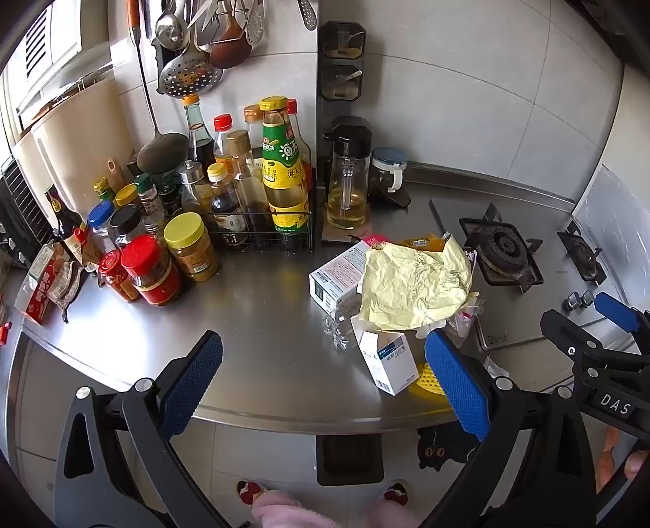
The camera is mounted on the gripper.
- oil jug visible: Y
